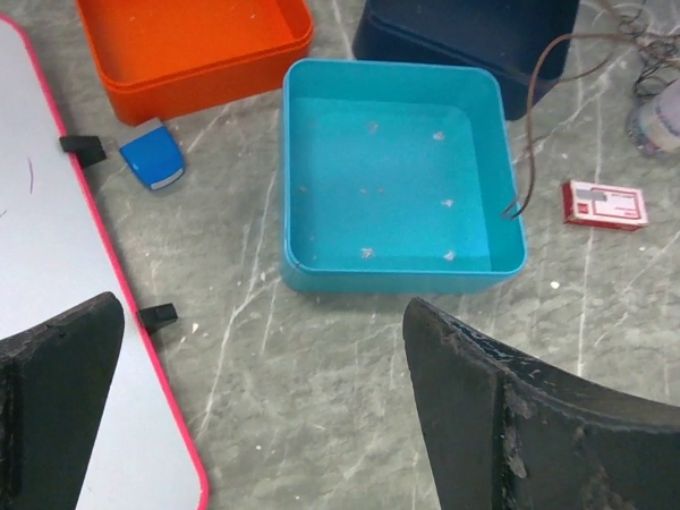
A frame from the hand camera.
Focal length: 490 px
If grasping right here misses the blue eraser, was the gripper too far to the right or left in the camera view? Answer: Right.
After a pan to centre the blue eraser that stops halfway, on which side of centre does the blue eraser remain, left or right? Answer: Left.
